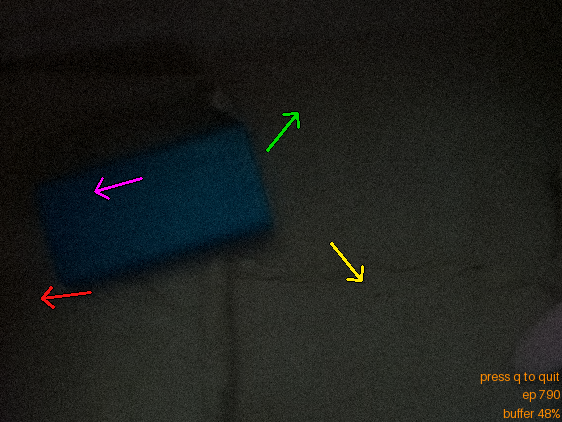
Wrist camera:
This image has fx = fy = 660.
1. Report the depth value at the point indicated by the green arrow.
roughly 8.7in
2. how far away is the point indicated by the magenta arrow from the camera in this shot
roughly 8.0in
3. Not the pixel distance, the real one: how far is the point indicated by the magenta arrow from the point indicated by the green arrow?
roughly 2.8in
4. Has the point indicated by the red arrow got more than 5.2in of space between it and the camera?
yes
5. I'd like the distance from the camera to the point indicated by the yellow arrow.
roughly 8.5in
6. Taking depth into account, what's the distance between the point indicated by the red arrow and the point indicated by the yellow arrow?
roughly 4.1in
